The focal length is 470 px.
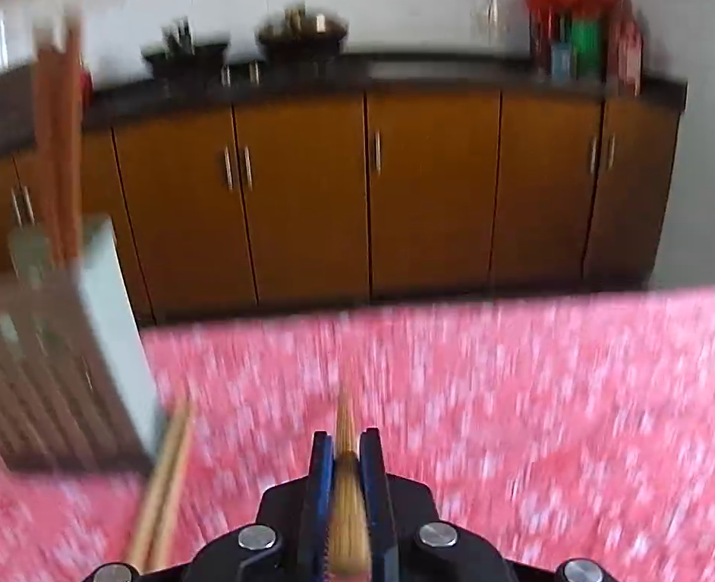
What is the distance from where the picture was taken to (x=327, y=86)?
123.8cm

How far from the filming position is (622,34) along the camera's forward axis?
134.0 cm

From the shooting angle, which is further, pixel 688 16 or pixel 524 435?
pixel 688 16

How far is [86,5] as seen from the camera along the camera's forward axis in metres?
1.42

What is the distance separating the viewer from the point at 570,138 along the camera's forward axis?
1.37 m

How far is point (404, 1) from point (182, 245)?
1.27 m

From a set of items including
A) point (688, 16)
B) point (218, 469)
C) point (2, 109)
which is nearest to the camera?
point (218, 469)

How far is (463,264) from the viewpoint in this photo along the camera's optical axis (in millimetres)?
1560

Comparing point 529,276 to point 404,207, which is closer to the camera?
point 404,207

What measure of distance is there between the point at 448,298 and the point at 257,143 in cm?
82.2

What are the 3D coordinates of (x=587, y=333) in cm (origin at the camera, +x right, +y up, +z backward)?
(20.3, -3.5, -37.9)

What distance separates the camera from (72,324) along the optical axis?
197 millimetres

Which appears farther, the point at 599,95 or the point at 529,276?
the point at 529,276

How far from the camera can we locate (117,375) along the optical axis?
0.721 feet

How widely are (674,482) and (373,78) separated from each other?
4.338 feet

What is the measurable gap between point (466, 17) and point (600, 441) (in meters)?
1.88

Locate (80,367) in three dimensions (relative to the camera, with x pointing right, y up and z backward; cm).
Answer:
(-14.4, -3.7, -21.1)

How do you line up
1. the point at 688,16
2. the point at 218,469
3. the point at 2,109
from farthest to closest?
1. the point at 2,109
2. the point at 688,16
3. the point at 218,469

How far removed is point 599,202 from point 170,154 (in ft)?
4.65

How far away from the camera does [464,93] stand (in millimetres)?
1281

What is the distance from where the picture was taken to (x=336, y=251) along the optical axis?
1.49 metres

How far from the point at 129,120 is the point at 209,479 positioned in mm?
1268

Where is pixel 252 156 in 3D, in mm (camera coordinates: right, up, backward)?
(-303, 396, -1307)
